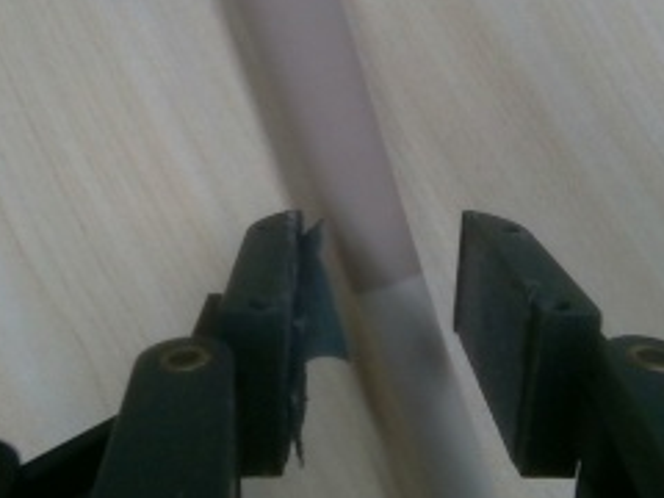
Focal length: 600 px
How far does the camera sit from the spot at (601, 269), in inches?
5.5

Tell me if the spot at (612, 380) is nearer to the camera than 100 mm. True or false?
True.

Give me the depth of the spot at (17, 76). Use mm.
133

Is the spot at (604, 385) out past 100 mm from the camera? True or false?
False.

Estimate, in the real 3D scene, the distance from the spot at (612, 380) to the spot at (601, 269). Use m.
0.081

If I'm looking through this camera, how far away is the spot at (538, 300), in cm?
7.3

